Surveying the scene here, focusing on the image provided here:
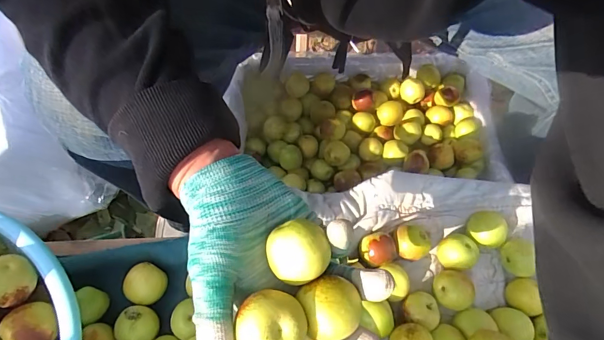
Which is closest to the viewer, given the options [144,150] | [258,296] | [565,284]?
[565,284]

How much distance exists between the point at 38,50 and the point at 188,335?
251 mm

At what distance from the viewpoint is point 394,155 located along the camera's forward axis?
58.7cm

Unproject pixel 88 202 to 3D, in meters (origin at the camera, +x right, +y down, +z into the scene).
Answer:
(-0.340, 0.051, 0.591)

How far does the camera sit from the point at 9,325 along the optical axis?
0.266 meters

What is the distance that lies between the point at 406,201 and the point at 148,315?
28.0 centimetres

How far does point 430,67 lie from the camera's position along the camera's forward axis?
0.650 metres

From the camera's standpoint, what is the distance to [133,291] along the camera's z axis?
1.126 feet

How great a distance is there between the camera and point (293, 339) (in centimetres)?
19.8

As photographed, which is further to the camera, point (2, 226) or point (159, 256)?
point (159, 256)

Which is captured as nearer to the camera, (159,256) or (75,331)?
(75,331)

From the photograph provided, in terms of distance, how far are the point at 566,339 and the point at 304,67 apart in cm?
54.6

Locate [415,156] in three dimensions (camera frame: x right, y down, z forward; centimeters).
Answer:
(16.8, -2.0, 57.0)

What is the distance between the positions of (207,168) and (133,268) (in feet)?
0.577

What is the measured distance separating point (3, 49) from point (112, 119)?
1.355ft

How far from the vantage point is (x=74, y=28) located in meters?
0.239

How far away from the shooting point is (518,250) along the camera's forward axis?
0.373 metres

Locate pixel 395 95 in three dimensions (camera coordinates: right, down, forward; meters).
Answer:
(0.156, -0.126, 0.646)

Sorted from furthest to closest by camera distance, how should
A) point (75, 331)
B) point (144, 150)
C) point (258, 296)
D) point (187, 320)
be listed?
1. point (187, 320)
2. point (75, 331)
3. point (144, 150)
4. point (258, 296)

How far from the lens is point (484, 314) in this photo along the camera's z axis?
0.361 m

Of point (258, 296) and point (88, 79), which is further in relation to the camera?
point (88, 79)

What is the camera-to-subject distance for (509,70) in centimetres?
47.8

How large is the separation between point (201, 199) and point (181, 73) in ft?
0.303
